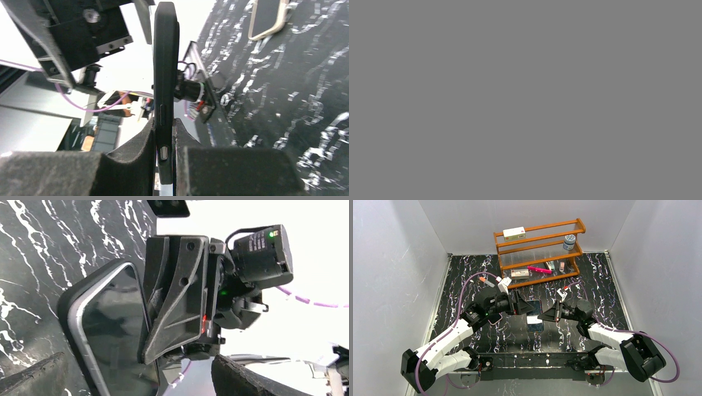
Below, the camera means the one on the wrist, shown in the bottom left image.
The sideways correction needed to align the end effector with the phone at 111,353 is 1.9cm left.
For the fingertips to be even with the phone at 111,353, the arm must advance 1.3cm.
